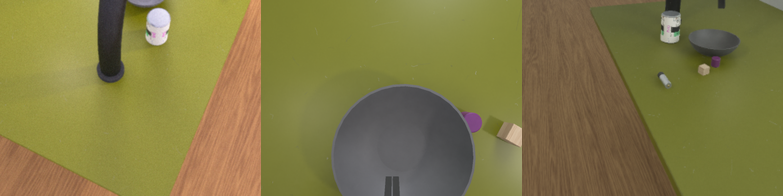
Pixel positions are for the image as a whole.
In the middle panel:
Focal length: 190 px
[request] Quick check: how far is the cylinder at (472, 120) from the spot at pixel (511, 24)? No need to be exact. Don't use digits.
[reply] Seventeen centimetres
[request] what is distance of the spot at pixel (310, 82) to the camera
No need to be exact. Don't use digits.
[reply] Thirty centimetres
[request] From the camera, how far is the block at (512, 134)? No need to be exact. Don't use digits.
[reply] Twenty-seven centimetres
